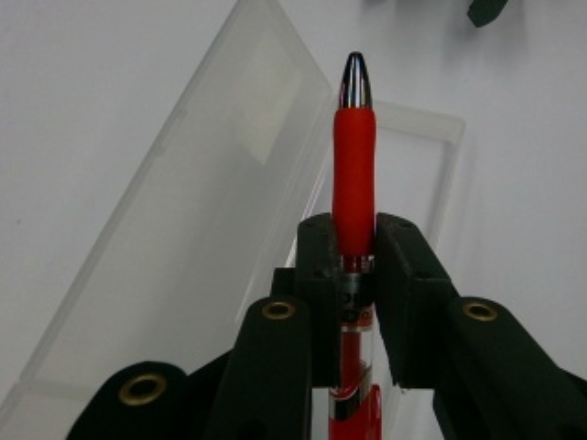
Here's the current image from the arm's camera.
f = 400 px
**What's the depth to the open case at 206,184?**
0.159 m.

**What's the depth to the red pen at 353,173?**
0.094 m.

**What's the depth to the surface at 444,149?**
0.216 m.

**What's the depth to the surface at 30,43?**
0.304 m.

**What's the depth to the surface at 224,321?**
0.177 m.

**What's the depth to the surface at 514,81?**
0.227 m.

